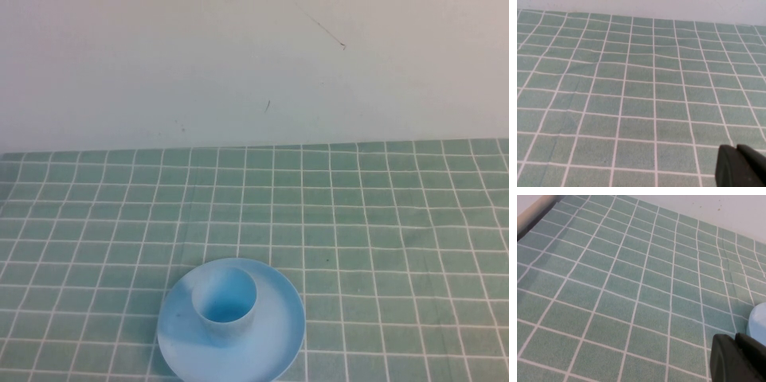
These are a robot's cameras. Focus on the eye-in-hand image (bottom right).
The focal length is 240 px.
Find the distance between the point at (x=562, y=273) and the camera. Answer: Approx. 296 mm.
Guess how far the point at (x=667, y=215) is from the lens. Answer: Approx. 540 mm.
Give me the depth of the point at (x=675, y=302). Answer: Approx. 326 mm.
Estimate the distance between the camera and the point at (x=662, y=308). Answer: Approx. 315 mm.
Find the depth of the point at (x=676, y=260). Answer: Approx. 401 mm.
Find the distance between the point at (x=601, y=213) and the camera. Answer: Approx. 455 mm.
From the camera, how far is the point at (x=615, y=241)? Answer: Approx. 385 mm.
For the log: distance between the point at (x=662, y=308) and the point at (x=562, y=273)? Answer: Approx. 136 mm.
